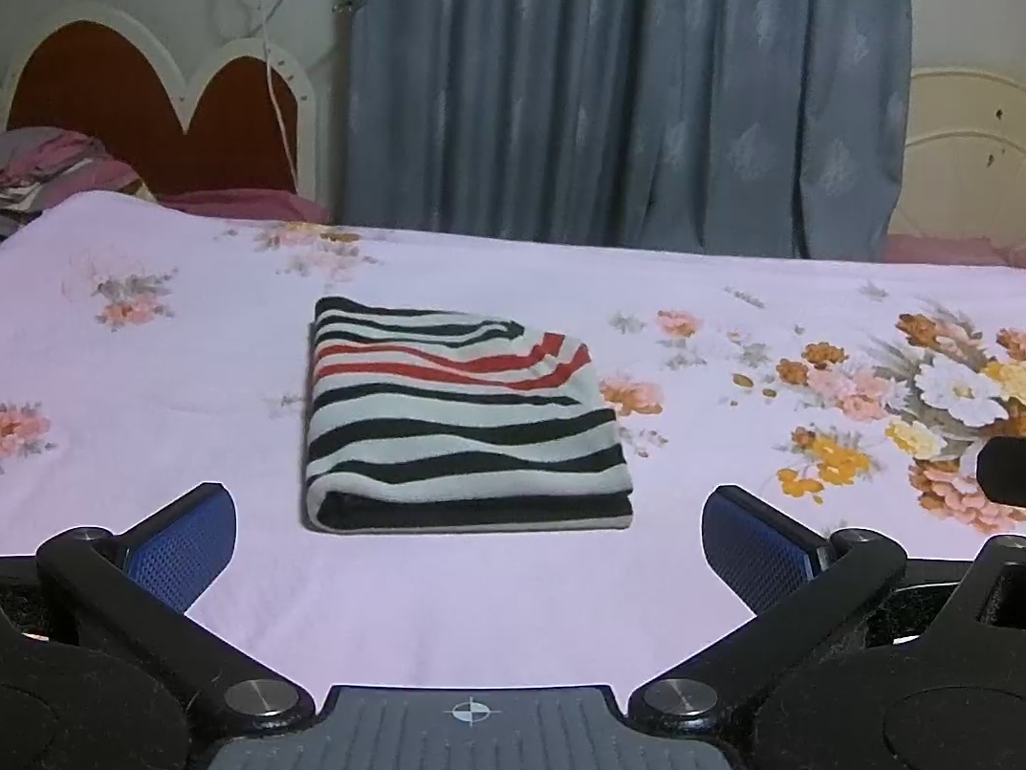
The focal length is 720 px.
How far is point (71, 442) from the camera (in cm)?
47.6
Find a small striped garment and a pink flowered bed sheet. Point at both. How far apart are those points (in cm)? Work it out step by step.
Small striped garment: pixel (463, 419), depth ≈ 49.8 cm
Pink flowered bed sheet: pixel (109, 472), depth ≈ 45.6 cm
Gap in the image plane ≈ 25.5 cm
Depth gap = 49.8 − 45.6 = 4.2 cm
Distance = √(gap in the image plane² + depth gap²) = √(25.5² + 4.2²) = 25.8 cm
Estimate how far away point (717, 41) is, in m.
1.696
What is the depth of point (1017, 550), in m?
0.075
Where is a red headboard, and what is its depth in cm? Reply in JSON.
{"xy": [119, 118], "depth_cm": 183.9}
